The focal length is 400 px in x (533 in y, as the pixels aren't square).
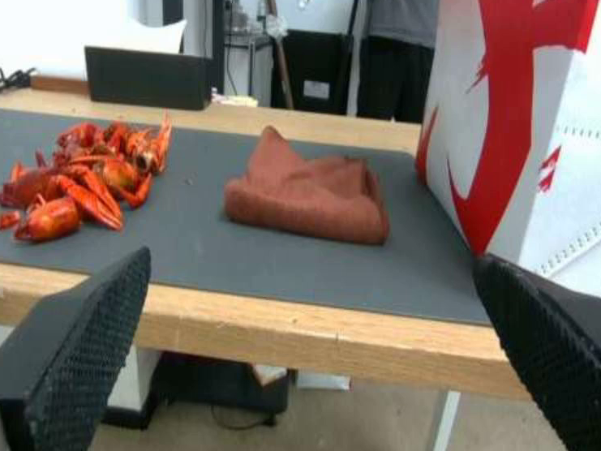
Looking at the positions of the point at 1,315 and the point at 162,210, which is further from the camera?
the point at 162,210

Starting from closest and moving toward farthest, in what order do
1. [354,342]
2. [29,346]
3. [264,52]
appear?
[29,346]
[354,342]
[264,52]

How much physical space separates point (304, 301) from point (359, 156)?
1.168ft

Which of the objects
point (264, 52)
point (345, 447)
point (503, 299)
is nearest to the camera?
point (503, 299)

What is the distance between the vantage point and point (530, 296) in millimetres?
103

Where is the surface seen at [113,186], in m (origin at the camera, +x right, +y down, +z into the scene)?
(-0.175, -0.028, 0.359)

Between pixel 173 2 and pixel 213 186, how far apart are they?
686 mm

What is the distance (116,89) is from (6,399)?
78.9 cm

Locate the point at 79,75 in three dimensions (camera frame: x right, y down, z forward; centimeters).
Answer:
(-49.7, -25.4, 86.2)

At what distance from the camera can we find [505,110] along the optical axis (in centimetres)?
30.3

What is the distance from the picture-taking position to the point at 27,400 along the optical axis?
0.214 ft

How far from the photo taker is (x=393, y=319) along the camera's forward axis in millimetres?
266

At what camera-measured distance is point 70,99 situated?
76.2cm

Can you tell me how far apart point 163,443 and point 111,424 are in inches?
6.85

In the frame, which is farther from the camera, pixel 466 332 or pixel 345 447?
pixel 345 447

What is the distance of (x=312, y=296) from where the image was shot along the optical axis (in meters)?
0.278

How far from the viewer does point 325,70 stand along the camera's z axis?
2687 millimetres

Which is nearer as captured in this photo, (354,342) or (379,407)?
(354,342)

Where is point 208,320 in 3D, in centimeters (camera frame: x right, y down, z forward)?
(-5.9, 4.6, 24.6)

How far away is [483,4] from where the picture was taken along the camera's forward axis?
33.0 cm

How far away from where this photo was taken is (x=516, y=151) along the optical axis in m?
0.292

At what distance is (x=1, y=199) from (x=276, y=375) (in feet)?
3.233

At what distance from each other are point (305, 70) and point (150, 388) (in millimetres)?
1983
